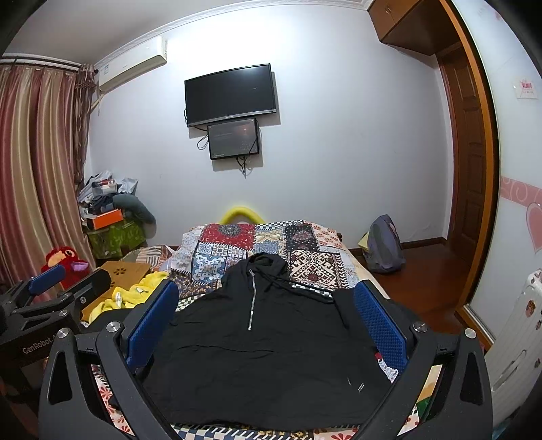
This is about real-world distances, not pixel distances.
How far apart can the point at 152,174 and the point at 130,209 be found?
1.273 feet

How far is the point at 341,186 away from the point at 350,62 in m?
1.124

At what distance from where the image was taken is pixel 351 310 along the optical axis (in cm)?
45.6

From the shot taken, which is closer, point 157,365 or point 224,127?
point 157,365

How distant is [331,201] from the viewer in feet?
5.465

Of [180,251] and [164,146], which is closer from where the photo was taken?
[180,251]

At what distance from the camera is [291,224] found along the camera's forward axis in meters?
1.041

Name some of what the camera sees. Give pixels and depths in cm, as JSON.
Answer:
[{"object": "grey backpack", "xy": [383, 247], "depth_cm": 146.1}]

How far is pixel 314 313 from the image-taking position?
504 millimetres

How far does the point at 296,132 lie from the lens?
1518 millimetres

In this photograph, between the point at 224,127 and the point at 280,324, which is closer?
the point at 280,324

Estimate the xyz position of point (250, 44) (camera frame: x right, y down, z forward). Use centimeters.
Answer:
(-11.6, -152.1, 128.6)

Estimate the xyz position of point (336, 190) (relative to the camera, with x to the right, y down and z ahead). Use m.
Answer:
(0.591, -0.269, 1.636)

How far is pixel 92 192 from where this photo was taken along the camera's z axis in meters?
1.467

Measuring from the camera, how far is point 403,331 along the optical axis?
0.204ft

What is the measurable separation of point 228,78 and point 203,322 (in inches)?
65.61

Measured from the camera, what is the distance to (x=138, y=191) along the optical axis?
5.825 feet

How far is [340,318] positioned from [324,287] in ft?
0.562
